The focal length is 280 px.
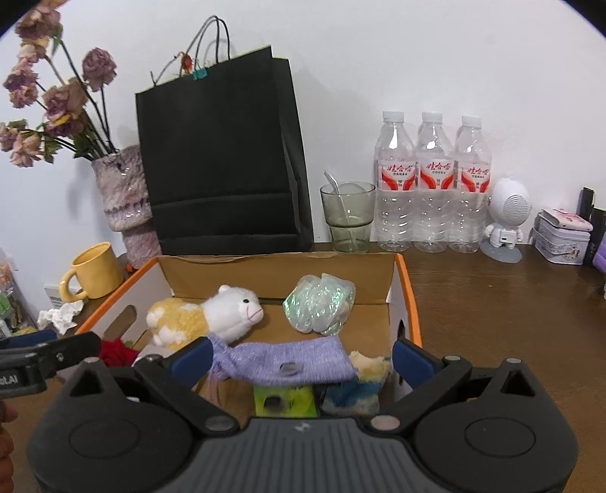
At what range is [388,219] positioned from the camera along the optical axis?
0.427 m

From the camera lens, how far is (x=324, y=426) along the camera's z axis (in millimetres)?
55

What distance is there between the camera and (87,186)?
22.15 inches

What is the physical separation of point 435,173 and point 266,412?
1.251 ft

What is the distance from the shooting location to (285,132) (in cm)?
33.4

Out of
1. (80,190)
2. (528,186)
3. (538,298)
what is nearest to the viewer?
(538,298)

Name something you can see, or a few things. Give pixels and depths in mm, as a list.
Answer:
- lilac knitted pouch [280,358]: 241 mm

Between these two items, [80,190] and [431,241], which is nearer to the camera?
[431,241]

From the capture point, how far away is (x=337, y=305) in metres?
0.278

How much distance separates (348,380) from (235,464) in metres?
0.190

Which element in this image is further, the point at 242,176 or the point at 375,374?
the point at 242,176

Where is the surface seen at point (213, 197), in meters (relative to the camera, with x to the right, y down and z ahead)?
(-0.136, -0.112, 0.395)

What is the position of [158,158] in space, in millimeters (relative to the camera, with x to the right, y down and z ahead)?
(-231, -180, 378)

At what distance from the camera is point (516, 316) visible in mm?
280

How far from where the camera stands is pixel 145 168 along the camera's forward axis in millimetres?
389

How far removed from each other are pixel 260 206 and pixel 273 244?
0.196 feet

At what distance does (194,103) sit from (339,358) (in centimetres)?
38.1

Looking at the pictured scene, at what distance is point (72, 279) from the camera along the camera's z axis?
1.388 feet
